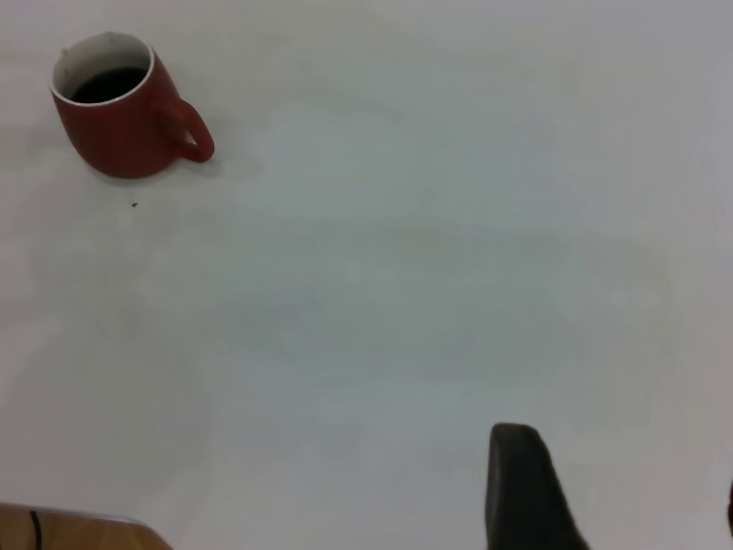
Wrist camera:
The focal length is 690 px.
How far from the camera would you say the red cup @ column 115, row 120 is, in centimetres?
47 centimetres

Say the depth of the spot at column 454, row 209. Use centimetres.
51 centimetres

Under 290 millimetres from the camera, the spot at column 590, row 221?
No

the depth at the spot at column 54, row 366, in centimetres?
45 centimetres

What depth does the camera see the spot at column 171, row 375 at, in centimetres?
45 centimetres

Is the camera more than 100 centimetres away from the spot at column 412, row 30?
No

